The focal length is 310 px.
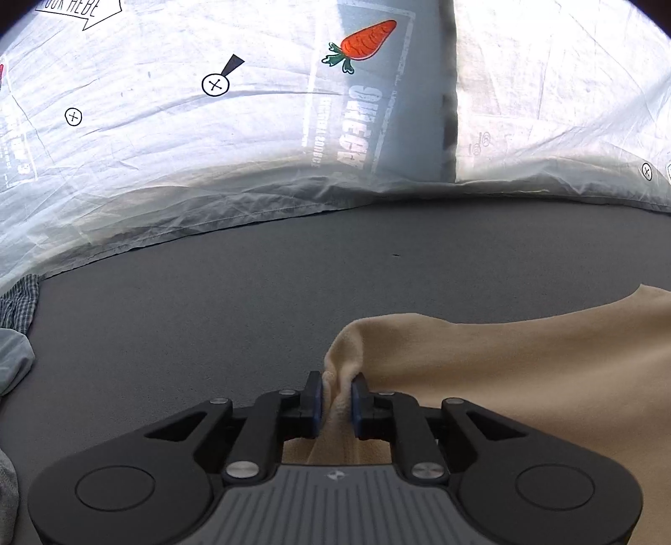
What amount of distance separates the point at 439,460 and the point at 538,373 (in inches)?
4.89

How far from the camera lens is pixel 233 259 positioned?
0.273 metres

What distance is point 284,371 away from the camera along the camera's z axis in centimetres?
18.6

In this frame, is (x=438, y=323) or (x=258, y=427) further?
(x=438, y=323)

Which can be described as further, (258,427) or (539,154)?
(539,154)

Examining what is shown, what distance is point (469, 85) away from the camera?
0.700 ft

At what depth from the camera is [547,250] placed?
0.751 ft

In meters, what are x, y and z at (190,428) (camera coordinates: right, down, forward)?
(-0.043, 0.036, 0.082)

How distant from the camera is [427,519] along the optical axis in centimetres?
4.6

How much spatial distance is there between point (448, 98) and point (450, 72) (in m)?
0.027

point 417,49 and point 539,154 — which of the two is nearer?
point 417,49

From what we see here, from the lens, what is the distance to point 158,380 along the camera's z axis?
7.52 inches

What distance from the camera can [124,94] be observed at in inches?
8.39

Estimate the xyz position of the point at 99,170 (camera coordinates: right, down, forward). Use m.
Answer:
(-0.289, -0.168, 0.281)

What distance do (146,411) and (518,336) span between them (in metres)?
0.238

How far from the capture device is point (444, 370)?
15.7 centimetres

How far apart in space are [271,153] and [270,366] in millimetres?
224

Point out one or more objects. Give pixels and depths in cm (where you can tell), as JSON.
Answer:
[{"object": "dark grey felt-covered worktop", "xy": [252, 294], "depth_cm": 23.8}, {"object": "beige knit garment", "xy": [524, 377], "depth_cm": 14.8}, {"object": "crumpled checked cloth", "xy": [19, 306]}, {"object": "white printed plastic sheet", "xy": [168, 147], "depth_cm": 27.6}]
